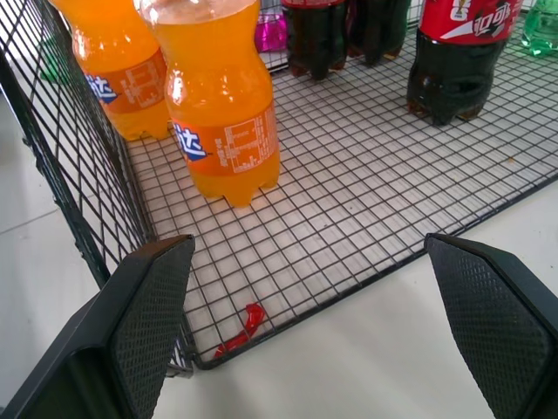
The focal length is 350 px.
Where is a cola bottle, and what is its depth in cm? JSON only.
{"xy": [464, 34], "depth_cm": 22.1}
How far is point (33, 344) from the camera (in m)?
0.178
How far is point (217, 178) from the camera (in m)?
0.211
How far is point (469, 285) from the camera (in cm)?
8.1
